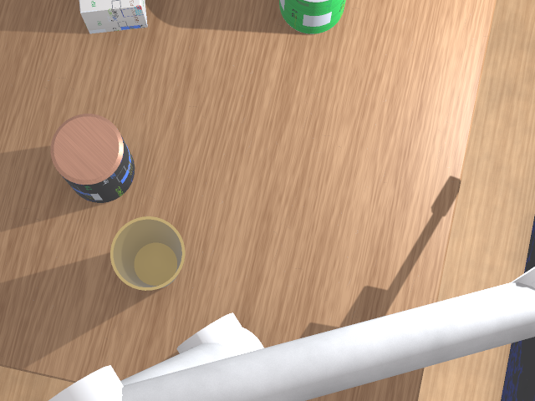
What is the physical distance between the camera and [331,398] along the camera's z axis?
47.80 inches

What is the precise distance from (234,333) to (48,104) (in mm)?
369

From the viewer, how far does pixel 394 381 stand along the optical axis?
1218mm

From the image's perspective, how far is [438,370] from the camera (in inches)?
74.83

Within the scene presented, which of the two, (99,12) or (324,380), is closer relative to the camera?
(324,380)

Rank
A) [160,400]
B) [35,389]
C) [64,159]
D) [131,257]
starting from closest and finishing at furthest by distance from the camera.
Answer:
[160,400], [64,159], [131,257], [35,389]

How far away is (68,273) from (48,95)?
202mm

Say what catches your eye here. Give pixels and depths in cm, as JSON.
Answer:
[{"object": "cup", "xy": [147, 253], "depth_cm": 123.8}]

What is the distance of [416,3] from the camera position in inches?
50.99

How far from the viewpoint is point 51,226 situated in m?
1.248

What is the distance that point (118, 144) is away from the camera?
115.2cm

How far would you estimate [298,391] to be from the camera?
91.2 centimetres

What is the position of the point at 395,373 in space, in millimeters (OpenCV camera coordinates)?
(106, 143, 942)

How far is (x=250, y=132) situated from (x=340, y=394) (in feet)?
0.996

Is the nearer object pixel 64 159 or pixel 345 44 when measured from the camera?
pixel 64 159

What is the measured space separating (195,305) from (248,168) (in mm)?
162

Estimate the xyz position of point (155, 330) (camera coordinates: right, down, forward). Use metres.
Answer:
(-0.120, 0.140, 1.227)

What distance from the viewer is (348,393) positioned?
1215mm
